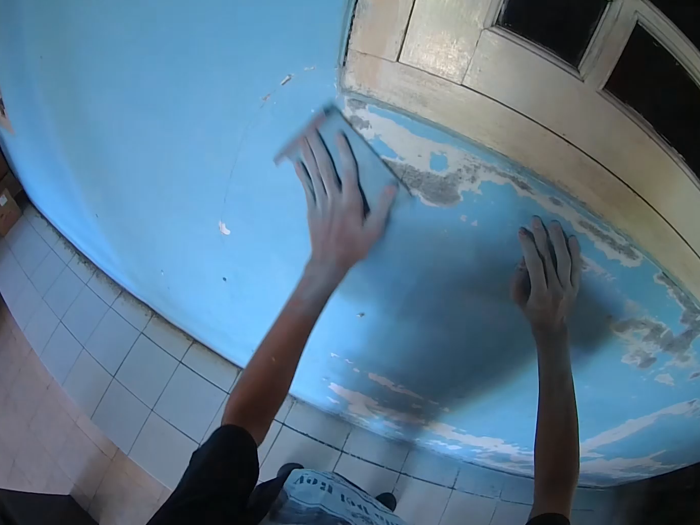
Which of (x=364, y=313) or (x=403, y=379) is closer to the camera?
(x=364, y=313)

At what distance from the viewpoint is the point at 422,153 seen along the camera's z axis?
0.296 meters

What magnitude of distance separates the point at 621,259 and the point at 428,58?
0.997ft

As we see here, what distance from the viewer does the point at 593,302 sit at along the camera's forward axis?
0.326 meters

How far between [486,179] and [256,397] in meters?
0.355

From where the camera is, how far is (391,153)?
31.2cm

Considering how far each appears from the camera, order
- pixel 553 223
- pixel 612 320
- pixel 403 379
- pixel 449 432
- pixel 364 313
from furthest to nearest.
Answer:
pixel 449 432, pixel 403 379, pixel 364 313, pixel 612 320, pixel 553 223

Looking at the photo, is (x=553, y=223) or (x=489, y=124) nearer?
(x=489, y=124)

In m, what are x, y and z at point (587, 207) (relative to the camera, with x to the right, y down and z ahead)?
(0.244, -0.059, 0.251)

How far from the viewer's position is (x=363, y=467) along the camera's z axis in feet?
4.034

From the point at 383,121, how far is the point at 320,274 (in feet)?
0.606

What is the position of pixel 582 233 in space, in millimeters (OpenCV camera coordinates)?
(255, -33, 274)

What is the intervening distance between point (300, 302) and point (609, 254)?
373 mm

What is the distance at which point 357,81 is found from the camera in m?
0.267

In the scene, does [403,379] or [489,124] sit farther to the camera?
[403,379]

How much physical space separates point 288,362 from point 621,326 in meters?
0.476

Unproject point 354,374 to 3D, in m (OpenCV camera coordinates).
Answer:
(0.012, 0.314, 0.838)

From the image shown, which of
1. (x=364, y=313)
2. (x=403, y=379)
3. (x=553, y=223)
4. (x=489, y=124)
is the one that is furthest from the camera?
(x=403, y=379)

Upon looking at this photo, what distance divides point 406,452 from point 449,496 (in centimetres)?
33.9

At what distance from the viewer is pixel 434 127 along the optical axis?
0.894ft

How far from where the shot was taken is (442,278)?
42.0 cm

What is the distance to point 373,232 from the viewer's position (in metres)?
0.366

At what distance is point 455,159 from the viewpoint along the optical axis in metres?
0.286
